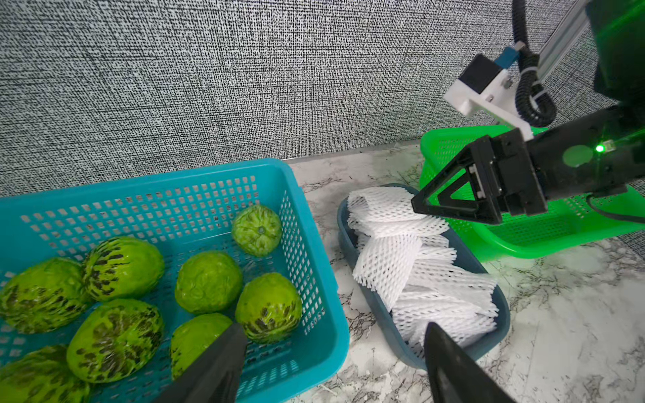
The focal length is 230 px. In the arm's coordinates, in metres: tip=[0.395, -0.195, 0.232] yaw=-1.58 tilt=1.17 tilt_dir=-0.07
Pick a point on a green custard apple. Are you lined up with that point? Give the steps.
Green custard apple: pixel (115, 343)
Spot straight below the gripper: (309, 369)
Offset right in the image ≈ -0.180 m
Offset up in the image ≈ 0.020 m
Image right, in the arm's axes = (cos(yaw), sin(yaw)) = (cos(-1.58), sin(-1.58)) = (-0.009, -1.000)
Image up, in the arm's axes = (-sin(yaw), cos(yaw)) = (1.000, -0.009)
Move = offset right × image right + offset up × image up = -0.180 × (-0.009, -1.000) + 0.020 × (1.000, -0.009) = (0.022, 0.180) m
Goal = tip + move = (0.395, -0.195) + (0.022, 0.180) = (0.417, -0.015) m
Distance to move = √(0.022² + 0.180²) = 0.181 m
Lined up (within 0.02 m)? 0.181 ≥ 0.02, so no
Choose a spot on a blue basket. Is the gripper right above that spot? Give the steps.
Blue basket: pixel (178, 210)
Spot straight below the gripper: (309, 369)
Offset right in the image ≈ -0.187 m
Offset up in the image ≈ 0.170 m
Image right, in the arm's axes = (cos(yaw), sin(yaw)) = (cos(-1.58), sin(-1.58)) = (-0.009, -1.000)
Image up, in the arm's axes = (-sin(yaw), cos(yaw)) = (1.000, -0.009)
Move = offset right × image right + offset up × image up = -0.187 × (-0.009, -1.000) + 0.170 × (1.000, -0.009) = (0.172, 0.185) m
Goal = tip + move = (0.395, -0.195) + (0.172, 0.185) = (0.567, -0.010) m
Distance to move = √(0.172² + 0.185²) = 0.253 m
Lined up (within 0.02 m)? 0.253 ≥ 0.02, so no
